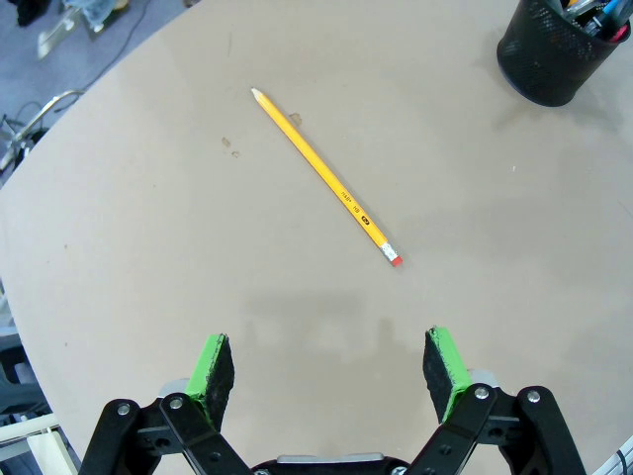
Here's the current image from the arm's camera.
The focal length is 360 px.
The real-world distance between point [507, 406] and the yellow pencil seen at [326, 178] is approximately 19.3 cm.
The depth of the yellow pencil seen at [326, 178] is 25.1 cm.
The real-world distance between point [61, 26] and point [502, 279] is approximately 245.0 cm.
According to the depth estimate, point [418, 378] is 23.0 cm from the camera.
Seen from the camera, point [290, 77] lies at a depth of 27.1 cm.
